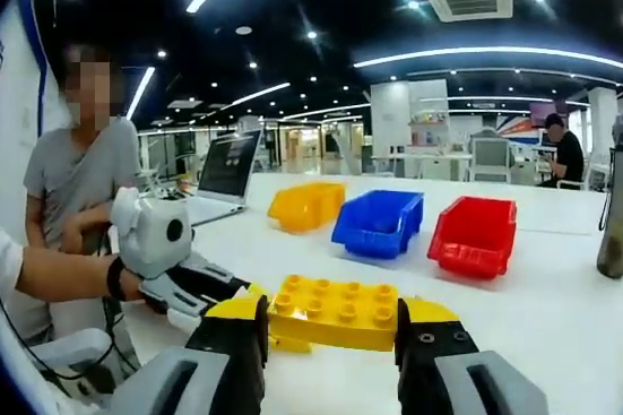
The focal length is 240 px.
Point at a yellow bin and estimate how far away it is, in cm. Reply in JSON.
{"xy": [306, 205], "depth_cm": 49.6}
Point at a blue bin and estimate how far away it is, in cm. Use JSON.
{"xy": [380, 222], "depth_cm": 48.6}
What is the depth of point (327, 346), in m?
0.186
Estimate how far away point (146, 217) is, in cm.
16.2
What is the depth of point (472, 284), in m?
0.254
